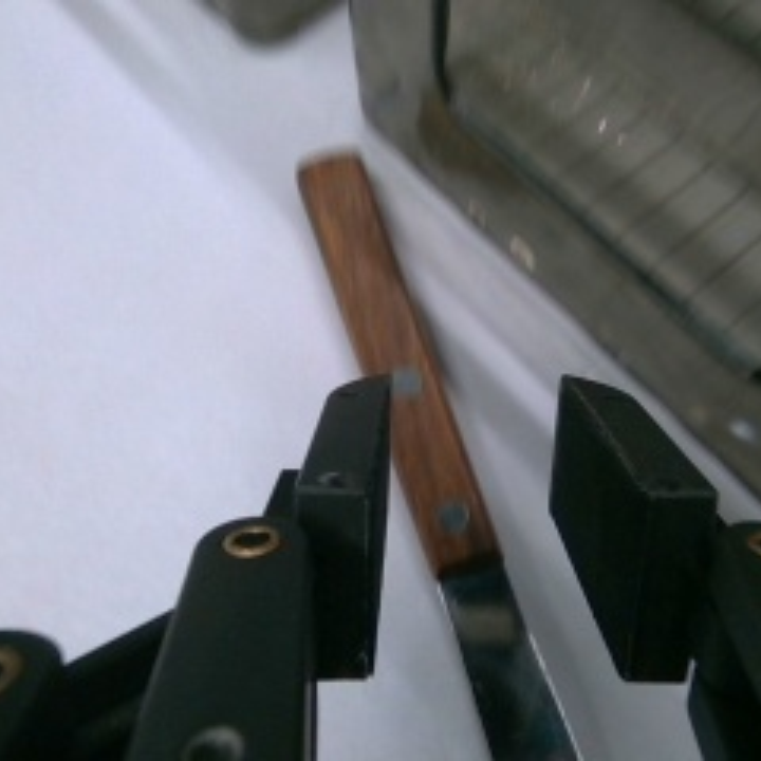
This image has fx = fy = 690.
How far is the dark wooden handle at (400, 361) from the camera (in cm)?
12.8
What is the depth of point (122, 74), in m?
0.18
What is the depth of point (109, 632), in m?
0.13
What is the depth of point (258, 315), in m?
0.15
